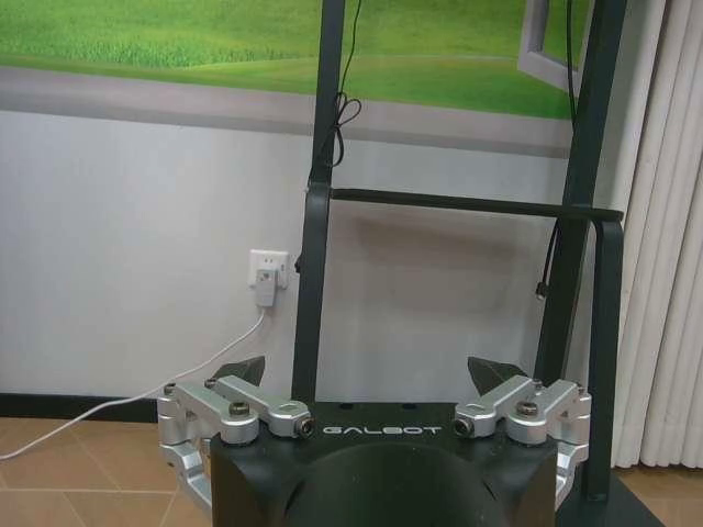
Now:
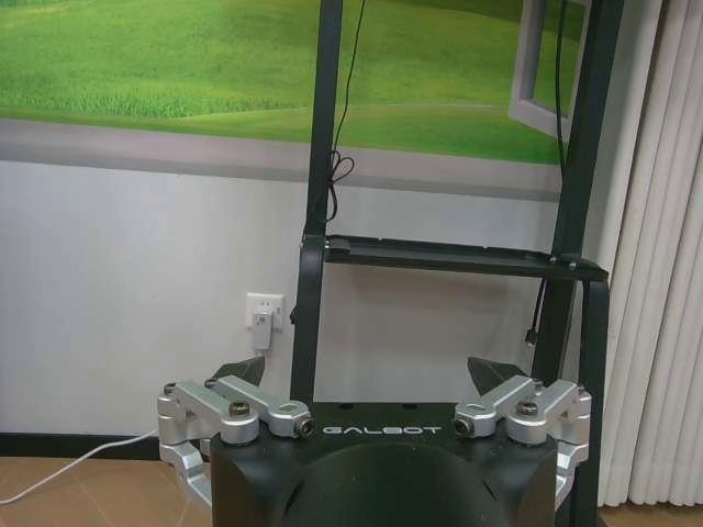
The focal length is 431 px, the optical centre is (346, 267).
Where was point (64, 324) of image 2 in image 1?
[63, 281]
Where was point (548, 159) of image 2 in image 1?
[558, 114]
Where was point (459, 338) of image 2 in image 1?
[467, 299]
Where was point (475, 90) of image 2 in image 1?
[483, 41]
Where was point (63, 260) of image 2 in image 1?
[63, 215]
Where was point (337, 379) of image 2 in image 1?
[342, 340]
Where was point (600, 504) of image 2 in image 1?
[612, 465]
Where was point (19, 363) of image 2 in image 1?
[18, 322]
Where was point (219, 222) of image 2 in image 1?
[222, 176]
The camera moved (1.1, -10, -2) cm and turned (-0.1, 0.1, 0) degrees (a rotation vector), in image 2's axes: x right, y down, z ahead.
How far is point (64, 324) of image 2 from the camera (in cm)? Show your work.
Match in image 1: (63, 281)
Lens distortion: small
Corrected for the turn = (63, 281) rotated by (0.1, -0.1, 0) degrees = (62, 280)
Shift in y = 280 - 324 = -44 px
Pixels from centre = 280 - 267 = 13 px
Depth = (focal length * move down - pixels from centre * move ahead) / shift = (431 * (-10) - 13 * (-2)) / (-44) = (-4310 - (-26)) / (-44) = -4284 / (-44) = 97.4 cm
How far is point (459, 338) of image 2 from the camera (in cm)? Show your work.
Match in image 1: (467, 299)
Lens distortion: small
Corrected for the turn = (467, 299) rotated by (0.1, -0.1, 0) degrees = (466, 298)
Shift in y = 298 - 338 = -40 px
Pixels from centre = 298 - 267 = 31 px
Depth = (focal length * move down - pixels from centre * move ahead) / shift = (431 * (-10) - 31 * (-2)) / (-40) = (-4310 - (-62)) / (-40) = -4248 / (-40) = 106.2 cm
